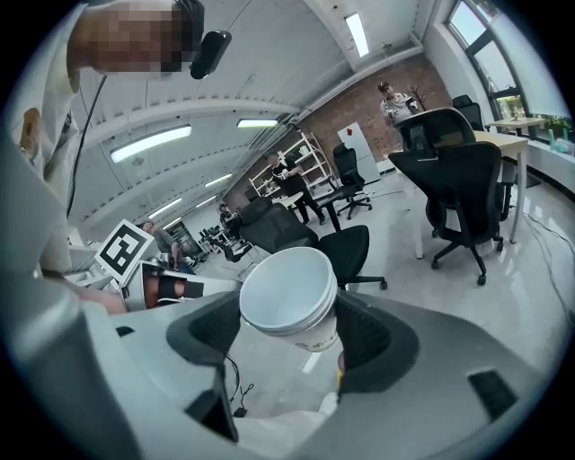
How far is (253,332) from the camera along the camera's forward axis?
1.142 meters

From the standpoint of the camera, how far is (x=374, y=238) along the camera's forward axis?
1.429 metres

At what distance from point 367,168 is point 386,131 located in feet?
3.901

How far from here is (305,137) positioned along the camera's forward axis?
326.5 cm

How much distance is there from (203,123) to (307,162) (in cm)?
306.3

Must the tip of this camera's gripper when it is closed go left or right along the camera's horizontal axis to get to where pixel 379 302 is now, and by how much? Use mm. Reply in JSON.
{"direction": "right", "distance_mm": 56}

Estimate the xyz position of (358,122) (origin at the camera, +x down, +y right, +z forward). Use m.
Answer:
(-2.813, 1.907, 2.845)

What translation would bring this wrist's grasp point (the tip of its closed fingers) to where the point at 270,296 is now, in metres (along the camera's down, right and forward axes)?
(0.006, -0.007, 0.001)

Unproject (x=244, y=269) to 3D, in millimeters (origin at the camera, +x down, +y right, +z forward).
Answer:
(872, -879, 2697)

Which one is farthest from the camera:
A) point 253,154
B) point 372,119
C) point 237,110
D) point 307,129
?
point 253,154

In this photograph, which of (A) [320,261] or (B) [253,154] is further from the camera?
(B) [253,154]

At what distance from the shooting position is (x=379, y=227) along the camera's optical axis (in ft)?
5.008

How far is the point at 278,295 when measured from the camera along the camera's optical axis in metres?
0.109

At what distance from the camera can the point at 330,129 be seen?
3.361m

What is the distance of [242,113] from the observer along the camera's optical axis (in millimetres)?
2356

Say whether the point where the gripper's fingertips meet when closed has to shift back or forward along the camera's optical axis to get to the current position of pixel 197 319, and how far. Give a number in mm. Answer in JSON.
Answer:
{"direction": "back", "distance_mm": 56}

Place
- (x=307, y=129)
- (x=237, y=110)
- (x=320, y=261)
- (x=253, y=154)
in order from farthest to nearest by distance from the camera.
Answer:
(x=253, y=154) > (x=307, y=129) > (x=237, y=110) > (x=320, y=261)

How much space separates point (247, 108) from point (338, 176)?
315.3cm

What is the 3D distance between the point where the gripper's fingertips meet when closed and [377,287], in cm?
117.5

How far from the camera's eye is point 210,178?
482.7 centimetres

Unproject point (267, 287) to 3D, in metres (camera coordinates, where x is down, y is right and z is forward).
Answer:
(0.052, -0.017, 0.109)

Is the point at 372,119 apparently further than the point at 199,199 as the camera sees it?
No

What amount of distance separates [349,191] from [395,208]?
752mm

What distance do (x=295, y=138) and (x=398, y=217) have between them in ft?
12.682

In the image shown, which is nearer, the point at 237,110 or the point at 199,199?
the point at 237,110

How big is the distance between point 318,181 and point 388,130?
240.6 cm

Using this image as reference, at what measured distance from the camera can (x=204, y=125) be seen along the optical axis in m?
2.072
